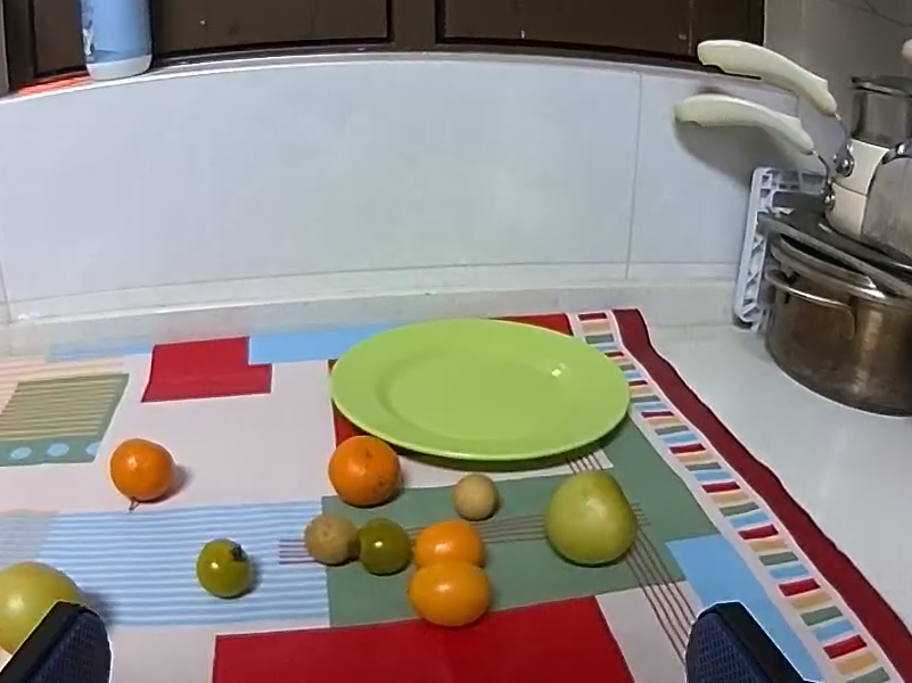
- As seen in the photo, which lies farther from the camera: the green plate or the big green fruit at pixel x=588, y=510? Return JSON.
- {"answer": "green plate"}
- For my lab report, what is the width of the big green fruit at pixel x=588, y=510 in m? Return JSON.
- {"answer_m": 0.045}
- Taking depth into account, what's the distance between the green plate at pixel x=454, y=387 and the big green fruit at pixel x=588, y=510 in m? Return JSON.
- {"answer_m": 0.212}
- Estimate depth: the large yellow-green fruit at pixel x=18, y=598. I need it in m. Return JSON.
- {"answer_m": 0.273}
